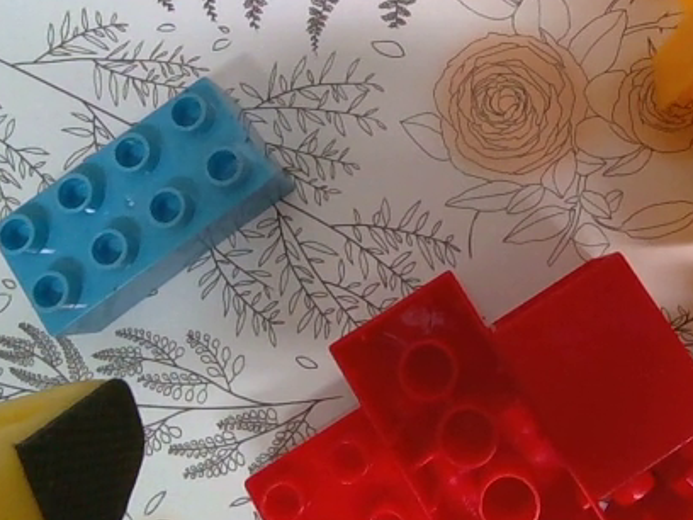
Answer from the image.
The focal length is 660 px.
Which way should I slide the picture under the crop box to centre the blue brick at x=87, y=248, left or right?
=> Right
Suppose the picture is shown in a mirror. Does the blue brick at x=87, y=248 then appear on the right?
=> Yes
